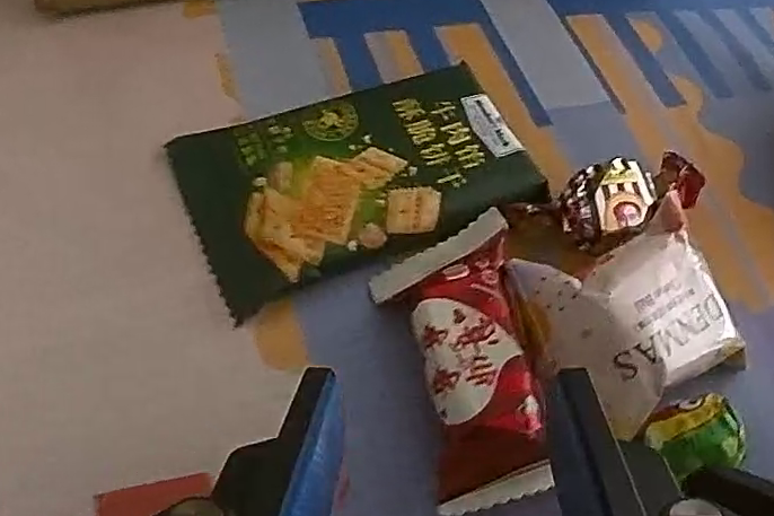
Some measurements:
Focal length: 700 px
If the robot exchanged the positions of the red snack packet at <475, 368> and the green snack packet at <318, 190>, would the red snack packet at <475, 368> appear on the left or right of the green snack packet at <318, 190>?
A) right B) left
B
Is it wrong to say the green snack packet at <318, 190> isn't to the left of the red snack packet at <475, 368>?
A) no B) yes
B
